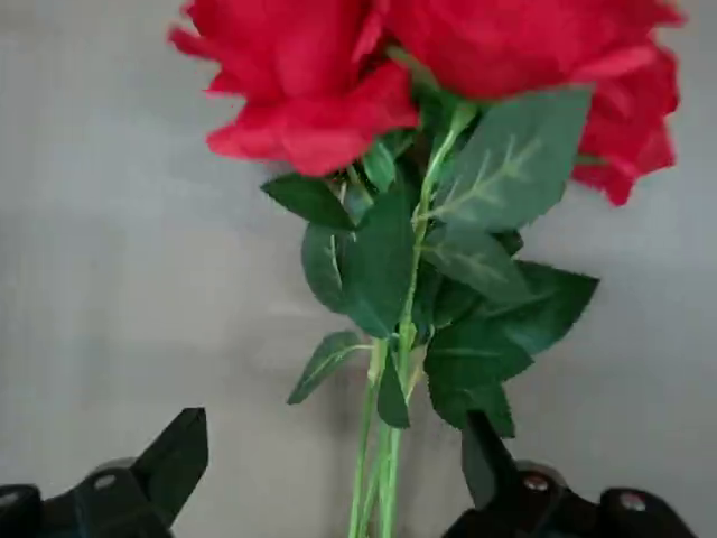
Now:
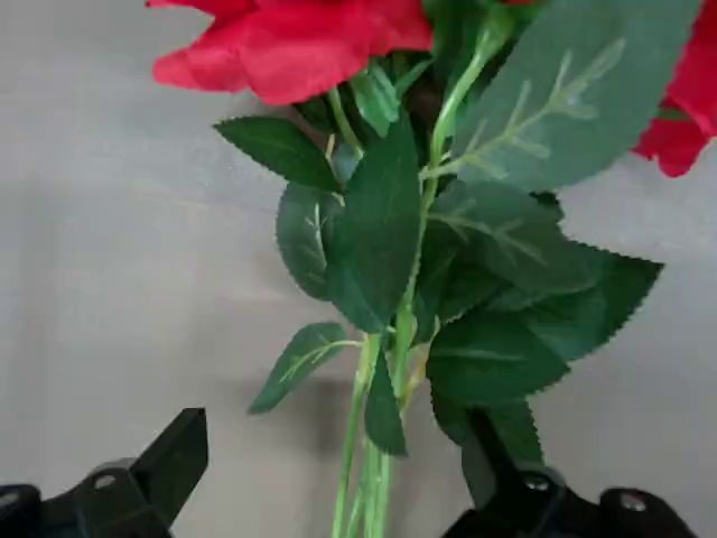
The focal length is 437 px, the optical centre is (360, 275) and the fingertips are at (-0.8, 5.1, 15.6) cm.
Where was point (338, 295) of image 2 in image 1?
[352, 309]
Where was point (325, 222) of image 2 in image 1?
[339, 250]
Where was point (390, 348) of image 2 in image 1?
[395, 350]
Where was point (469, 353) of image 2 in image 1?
[457, 352]
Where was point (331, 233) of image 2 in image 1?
[348, 261]
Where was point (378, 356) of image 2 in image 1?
[386, 357]
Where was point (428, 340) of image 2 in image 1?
[425, 342]
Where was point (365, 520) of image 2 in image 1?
[379, 495]
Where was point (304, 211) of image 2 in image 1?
[323, 242]
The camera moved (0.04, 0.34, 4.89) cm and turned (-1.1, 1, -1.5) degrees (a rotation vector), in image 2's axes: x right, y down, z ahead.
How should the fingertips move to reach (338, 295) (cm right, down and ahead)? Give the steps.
Match in image 1: (352, 309)
Lens distortion: small
With the camera's turn undone = (352, 309) rotated by (1.1, -1, 1.5) degrees = (344, 300)
Shift in x = 344 - 338 = 6 px, too small to triangulate
Estimated depth ≈ 14.7 cm
Right of the camera = (x - centre x) * depth / focal length = (338 - 360) * 14.7 / 437 = -0.7 cm
Down from the camera = (y - centre y) * depth / focal length = (295 - 275) * 14.7 / 437 = 0.7 cm
From the fingertips = (right, down, depth) - fingertips = (-0.7, 0.7, 14.7) - (-0.8, 5.1, 15.6) = (0.1, -4.4, -0.9) cm
Would the fingertips close on that exact spot? no
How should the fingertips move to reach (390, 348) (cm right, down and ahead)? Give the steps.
Match in image 1: (395, 350)
Lens distortion: small
With the camera's turn undone = (395, 350) rotated by (1.1, -1, 1.5) degrees = (385, 342)
Shift in y = 342 - 348 = -6 px, too small to triangulate
Estimated depth ≈ 15.0 cm
Right of the camera = (x - centre x) * depth / focal length = (390 - 360) * 15.0 / 437 = 1.0 cm
Down from the camera = (y - centre y) * depth / focal length = (348 - 275) * 15.0 / 437 = 2.5 cm
From the fingertips = (right, down, depth) - fingertips = (1.0, 2.5, 15.0) - (-0.8, 5.1, 15.6) = (1.8, -2.6, -0.6) cm
Would the fingertips close on that exact spot? no
